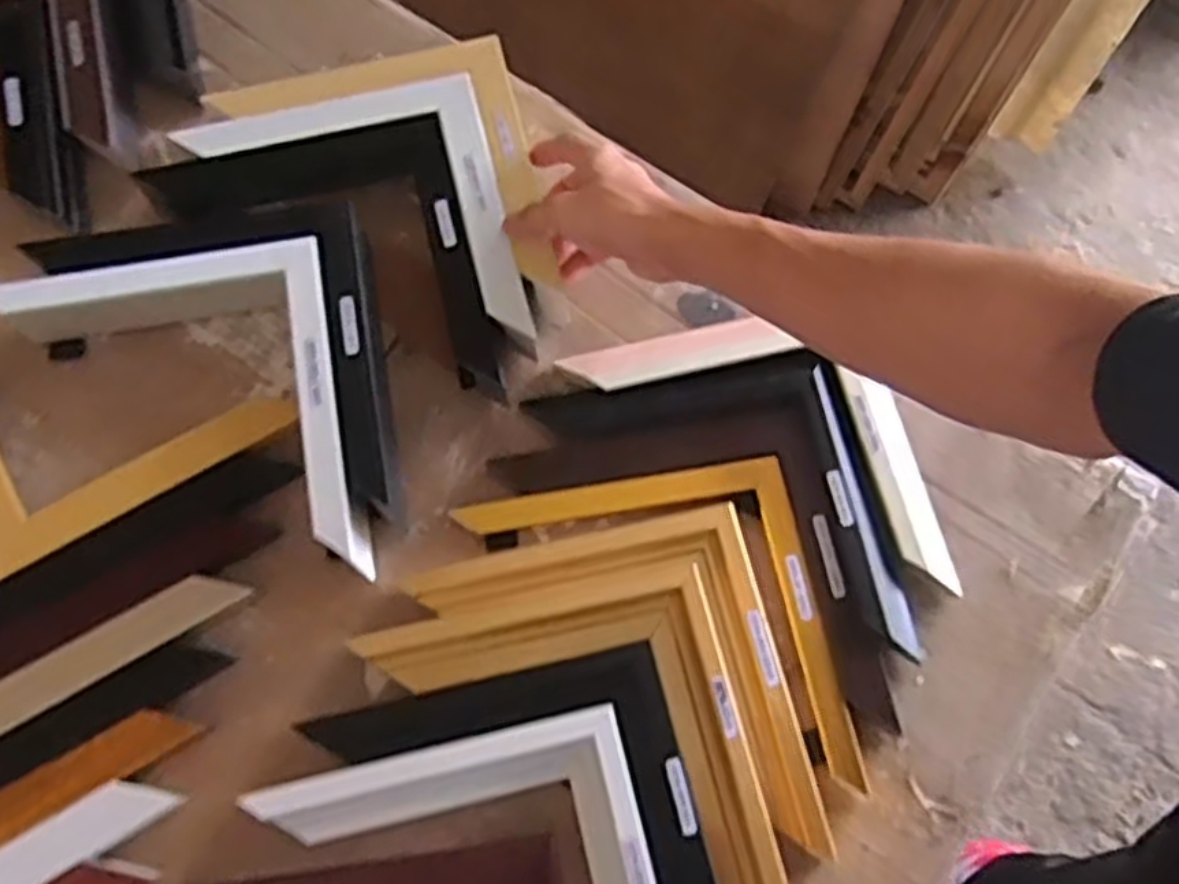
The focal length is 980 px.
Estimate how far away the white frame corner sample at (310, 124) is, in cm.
64.1
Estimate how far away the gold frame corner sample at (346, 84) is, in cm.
66.6
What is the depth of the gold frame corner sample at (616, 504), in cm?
58.7
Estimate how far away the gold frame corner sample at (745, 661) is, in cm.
56.4
